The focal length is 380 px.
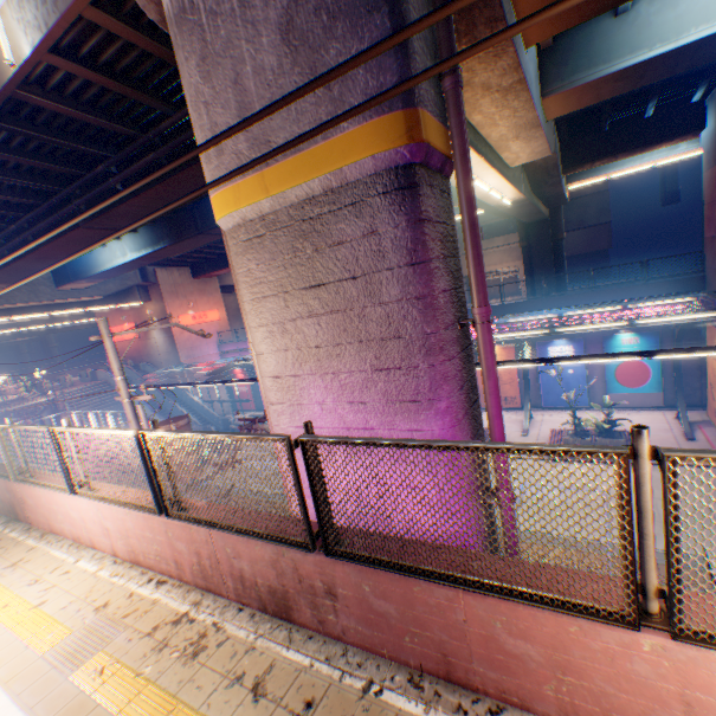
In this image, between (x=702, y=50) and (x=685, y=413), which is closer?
(x=702, y=50)

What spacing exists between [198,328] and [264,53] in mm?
35658

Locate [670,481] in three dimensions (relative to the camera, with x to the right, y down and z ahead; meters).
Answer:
(1.68, 0.66, 2.00)

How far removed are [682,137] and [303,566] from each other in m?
25.2

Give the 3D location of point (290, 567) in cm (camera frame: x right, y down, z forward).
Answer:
(-69, 217, 388)

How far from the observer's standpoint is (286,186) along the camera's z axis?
15.4 ft

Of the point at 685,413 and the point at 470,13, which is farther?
the point at 685,413

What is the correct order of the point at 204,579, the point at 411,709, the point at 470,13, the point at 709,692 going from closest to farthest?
the point at 709,692, the point at 411,709, the point at 204,579, the point at 470,13

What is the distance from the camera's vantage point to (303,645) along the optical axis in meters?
3.81

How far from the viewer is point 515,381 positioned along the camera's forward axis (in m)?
24.6

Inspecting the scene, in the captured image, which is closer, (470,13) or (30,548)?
(470,13)

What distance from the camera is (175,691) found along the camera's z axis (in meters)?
3.61

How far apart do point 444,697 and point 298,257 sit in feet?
15.6

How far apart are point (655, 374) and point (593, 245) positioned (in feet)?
73.3

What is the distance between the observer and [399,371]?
15.0 ft

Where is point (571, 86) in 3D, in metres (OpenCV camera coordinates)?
(5.95, -7.55, 10.64)

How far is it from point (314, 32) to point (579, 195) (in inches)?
1668

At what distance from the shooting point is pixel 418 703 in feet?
10.1

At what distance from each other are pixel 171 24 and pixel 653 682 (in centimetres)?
820

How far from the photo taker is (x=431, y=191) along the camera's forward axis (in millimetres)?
4349

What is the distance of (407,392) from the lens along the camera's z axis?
15.1 ft

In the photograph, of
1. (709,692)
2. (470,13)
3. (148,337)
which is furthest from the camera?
(148,337)

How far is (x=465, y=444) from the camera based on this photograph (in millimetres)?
2511
